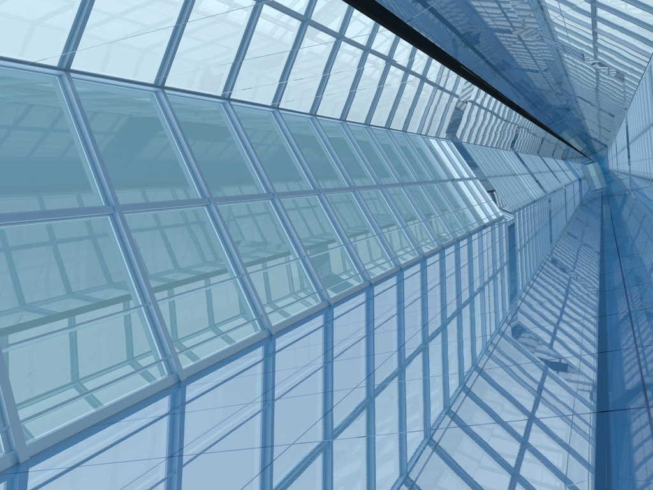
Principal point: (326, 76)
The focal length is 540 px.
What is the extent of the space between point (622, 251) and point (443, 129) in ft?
50.4

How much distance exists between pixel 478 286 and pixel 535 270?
2.74 feet

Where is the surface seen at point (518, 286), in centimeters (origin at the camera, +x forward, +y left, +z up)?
(663, -236, -258)

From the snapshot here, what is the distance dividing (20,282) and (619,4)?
57.4 meters

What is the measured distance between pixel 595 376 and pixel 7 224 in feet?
19.2

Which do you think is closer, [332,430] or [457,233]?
[332,430]

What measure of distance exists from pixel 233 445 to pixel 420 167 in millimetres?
34433

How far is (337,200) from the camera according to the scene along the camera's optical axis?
1379 inches

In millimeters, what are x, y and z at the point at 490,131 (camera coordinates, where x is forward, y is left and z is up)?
(25141, -7617, -2534)

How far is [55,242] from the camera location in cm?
5157

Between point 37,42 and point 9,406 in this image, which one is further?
point 37,42

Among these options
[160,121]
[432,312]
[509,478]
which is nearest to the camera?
[509,478]

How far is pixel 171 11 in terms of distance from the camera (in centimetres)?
594

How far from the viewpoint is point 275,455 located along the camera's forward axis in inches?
126

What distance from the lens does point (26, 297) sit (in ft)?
167

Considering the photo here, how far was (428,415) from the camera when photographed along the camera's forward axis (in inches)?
126

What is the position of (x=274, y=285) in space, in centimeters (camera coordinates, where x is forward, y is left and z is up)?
(3870, 373, -1496)

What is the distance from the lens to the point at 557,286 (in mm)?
5988

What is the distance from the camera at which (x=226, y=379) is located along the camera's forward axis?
5.79 m

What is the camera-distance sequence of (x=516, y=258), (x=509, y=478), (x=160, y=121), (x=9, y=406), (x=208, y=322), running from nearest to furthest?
(x=509, y=478) < (x=9, y=406) < (x=516, y=258) < (x=208, y=322) < (x=160, y=121)

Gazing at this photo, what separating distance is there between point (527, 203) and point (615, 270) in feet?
107

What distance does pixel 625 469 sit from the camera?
6.84 feet

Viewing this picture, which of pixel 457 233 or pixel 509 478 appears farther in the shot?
pixel 457 233
